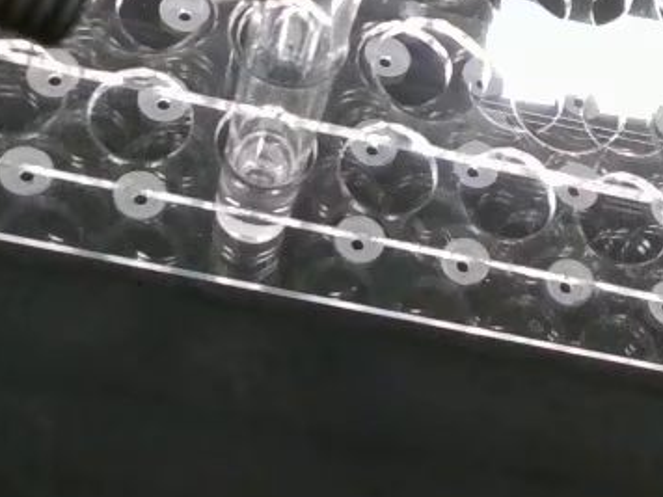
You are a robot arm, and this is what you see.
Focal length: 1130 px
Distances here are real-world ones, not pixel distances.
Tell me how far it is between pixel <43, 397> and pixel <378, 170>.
3.2 inches
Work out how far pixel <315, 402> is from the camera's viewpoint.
9.3 inches
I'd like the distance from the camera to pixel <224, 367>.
9.3 inches
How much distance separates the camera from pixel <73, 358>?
9.2 inches
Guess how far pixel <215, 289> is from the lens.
9.6 inches
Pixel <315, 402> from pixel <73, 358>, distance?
2.0 inches
